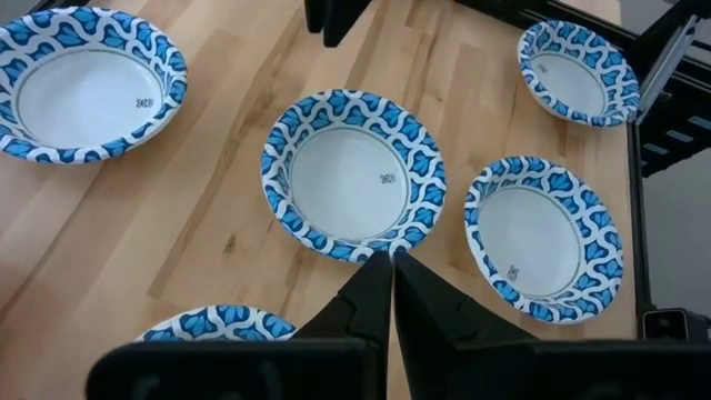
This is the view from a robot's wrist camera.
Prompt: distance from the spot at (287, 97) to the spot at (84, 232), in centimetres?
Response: About 24.6 centimetres.

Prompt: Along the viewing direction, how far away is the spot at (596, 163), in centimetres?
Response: 48.5 centimetres from the camera.

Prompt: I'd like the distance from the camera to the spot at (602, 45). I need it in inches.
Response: Depth: 20.9 inches.

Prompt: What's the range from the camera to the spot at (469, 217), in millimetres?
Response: The spot at (469, 217) sits about 361 millimetres away.

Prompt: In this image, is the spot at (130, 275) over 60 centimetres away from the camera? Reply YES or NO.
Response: NO.

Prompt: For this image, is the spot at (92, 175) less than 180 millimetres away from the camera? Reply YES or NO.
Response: NO.

